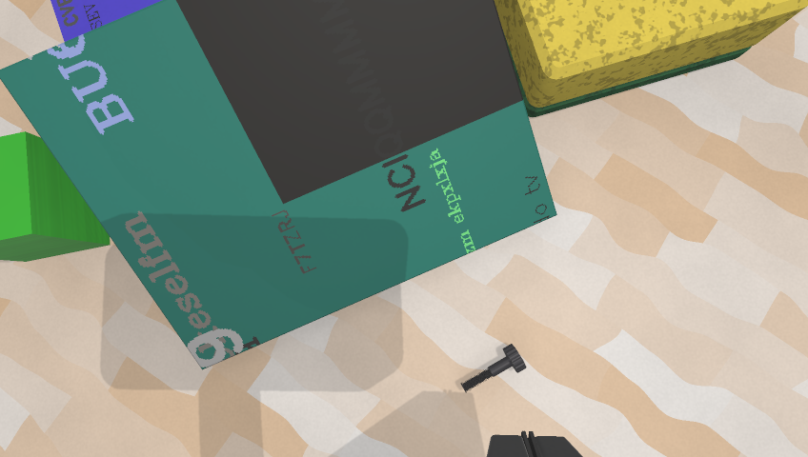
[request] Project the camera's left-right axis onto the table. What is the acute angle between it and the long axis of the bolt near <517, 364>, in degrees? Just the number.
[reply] 30
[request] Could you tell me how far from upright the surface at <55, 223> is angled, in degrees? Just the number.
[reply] 0
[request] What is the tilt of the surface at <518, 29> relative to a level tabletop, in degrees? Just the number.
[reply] 90
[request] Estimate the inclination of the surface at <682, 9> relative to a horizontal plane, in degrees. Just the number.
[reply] 0
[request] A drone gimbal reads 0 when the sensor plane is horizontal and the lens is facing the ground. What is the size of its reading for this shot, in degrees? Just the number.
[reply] 9
